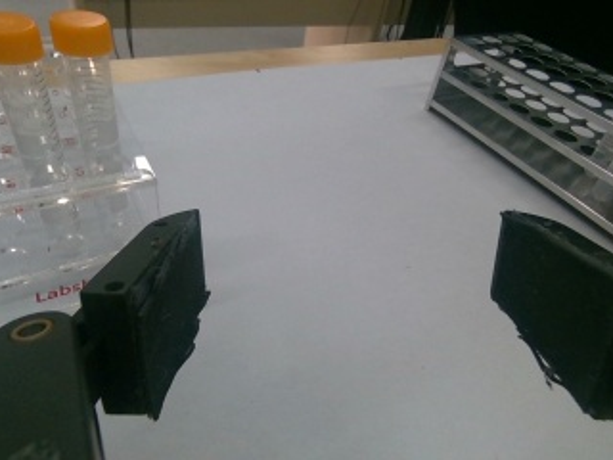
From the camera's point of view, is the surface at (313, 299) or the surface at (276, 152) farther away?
the surface at (276, 152)
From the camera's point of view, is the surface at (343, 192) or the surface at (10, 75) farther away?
the surface at (343, 192)
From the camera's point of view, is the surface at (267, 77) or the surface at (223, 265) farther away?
the surface at (267, 77)
